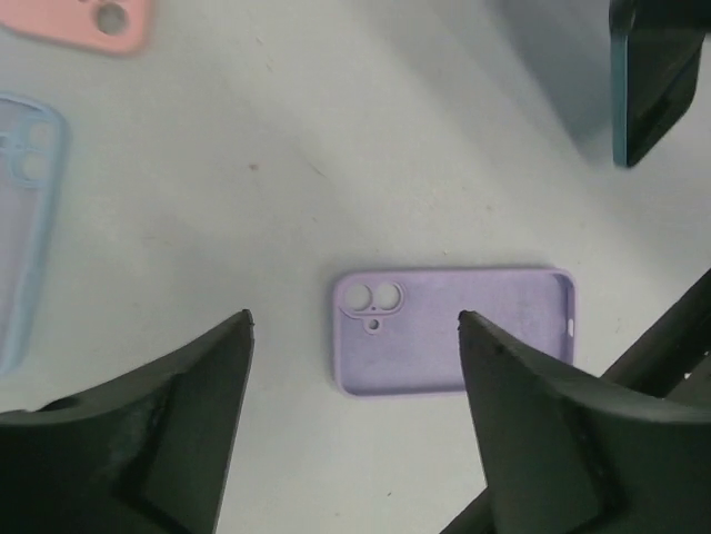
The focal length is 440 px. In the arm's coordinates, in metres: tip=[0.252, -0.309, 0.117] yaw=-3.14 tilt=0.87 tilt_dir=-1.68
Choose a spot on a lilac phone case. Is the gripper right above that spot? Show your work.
Lilac phone case: at (398, 350)
Spot straight below the gripper: (334, 296)
Gap right in the picture ≈ 0.039 m
Gap up in the picture ≈ -0.034 m
Picture right, in the arm's axes = (cos(yaw), sin(yaw)) = (cos(-3.14), sin(-3.14)) = (-1.000, -0.002)
Picture up, in the arm's axes = (-sin(yaw), cos(yaw)) = (0.002, -1.000)
Move = gap right × picture right + gap up × picture up = 0.039 × (-1.000, -0.002) + (-0.034) × (0.002, -1.000) = (-0.039, 0.034) m
Target = tip + move = (0.252, -0.309) + (-0.039, 0.034) = (0.213, -0.275) m
Distance to move = √((-0.039)² + 0.034²) = 0.052 m
Lined up (within 0.02 m)? 0.052 ≥ 0.02, so no
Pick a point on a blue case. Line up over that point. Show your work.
Blue case: at (33, 130)
Spot straight below the gripper: (334, 296)
Gap right in the picture ≈ -0.161 m
Gap up in the picture ≈ 0.092 m
Picture right, in the arm's axes = (cos(yaw), sin(yaw)) = (cos(-3.14), sin(-3.14)) = (-1.000, -0.002)
Picture up, in the arm's axes = (-sin(yaw), cos(yaw)) = (0.002, -1.000)
Move = gap right × picture right + gap up × picture up = -0.161 × (-1.000, -0.002) + 0.092 × (0.002, -1.000) = (0.161, -0.092) m
Target = tip + move = (0.252, -0.309) + (0.161, -0.092) = (0.413, -0.401) m
Distance to move = √(0.161² + (-0.092)²) = 0.185 m
Lined up to begin with (within 0.02 m)? 0.185 ≥ 0.02, so no
